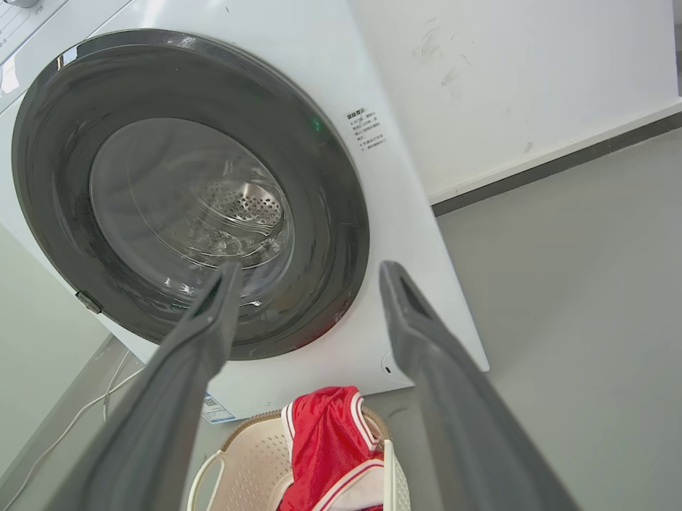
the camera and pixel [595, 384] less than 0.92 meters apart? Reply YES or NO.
YES
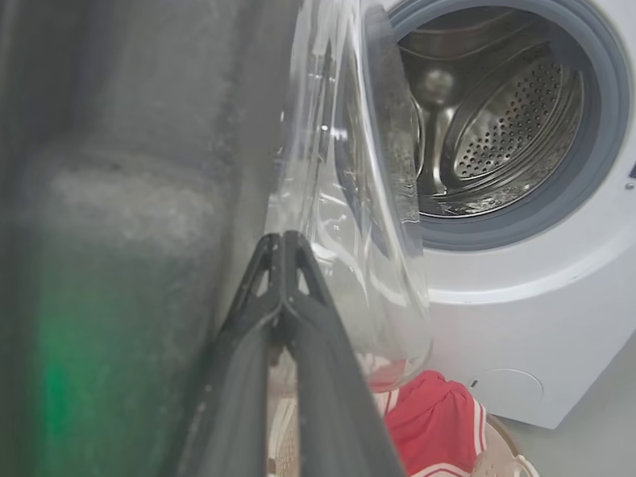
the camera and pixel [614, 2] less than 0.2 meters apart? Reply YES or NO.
NO
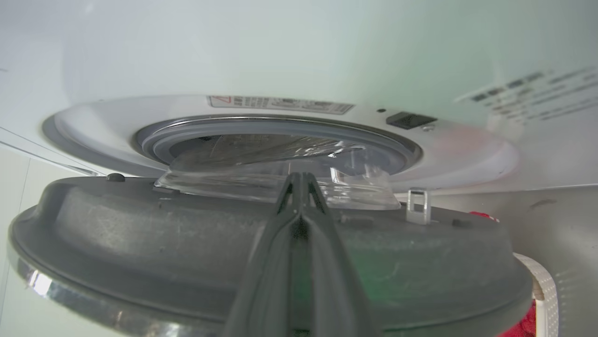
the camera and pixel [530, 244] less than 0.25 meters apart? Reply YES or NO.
NO
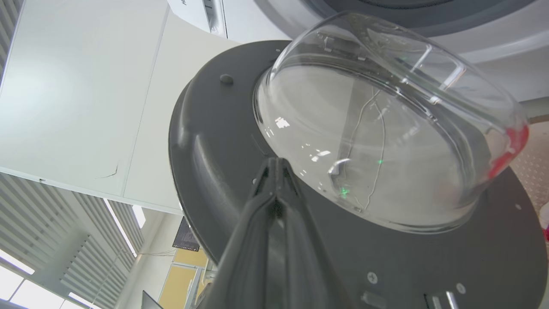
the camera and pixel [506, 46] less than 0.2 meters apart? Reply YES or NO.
NO
